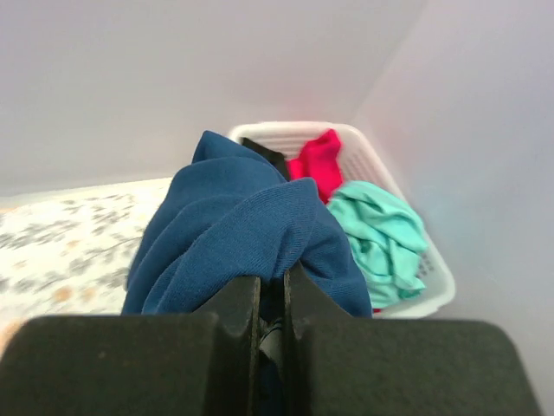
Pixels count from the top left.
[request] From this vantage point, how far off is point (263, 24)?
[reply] The photo places point (263, 24) at a depth of 418 mm.
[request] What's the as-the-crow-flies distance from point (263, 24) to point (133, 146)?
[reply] Point (263, 24) and point (133, 146) sit about 246 mm from each other.
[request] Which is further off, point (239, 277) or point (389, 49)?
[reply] Of the two, point (239, 277) and point (389, 49), the farther is point (389, 49).
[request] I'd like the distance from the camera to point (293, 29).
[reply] The distance from the camera to point (293, 29) comes out to 441 mm.
